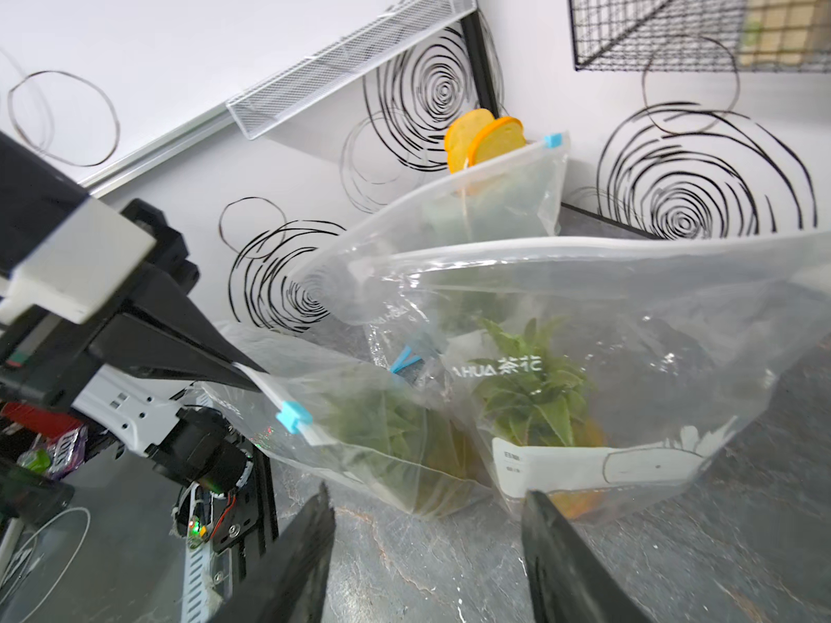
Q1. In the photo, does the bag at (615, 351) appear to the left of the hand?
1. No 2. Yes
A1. 1

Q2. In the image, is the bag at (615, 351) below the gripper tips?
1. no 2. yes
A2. 1

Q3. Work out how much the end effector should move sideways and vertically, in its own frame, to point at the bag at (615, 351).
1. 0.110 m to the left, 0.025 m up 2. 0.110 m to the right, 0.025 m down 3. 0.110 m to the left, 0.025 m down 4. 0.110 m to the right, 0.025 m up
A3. 2

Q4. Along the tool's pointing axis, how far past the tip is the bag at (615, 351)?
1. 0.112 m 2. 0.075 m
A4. 1

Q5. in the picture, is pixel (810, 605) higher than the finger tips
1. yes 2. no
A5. 2

